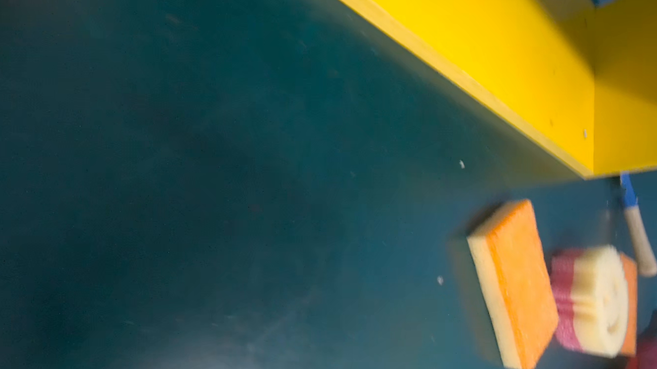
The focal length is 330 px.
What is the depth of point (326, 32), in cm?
18.5
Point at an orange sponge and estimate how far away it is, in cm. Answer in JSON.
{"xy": [506, 240], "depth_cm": 25.4}
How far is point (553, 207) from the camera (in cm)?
35.0
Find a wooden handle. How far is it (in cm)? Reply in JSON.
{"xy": [647, 263], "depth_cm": 45.3}
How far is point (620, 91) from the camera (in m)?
0.37
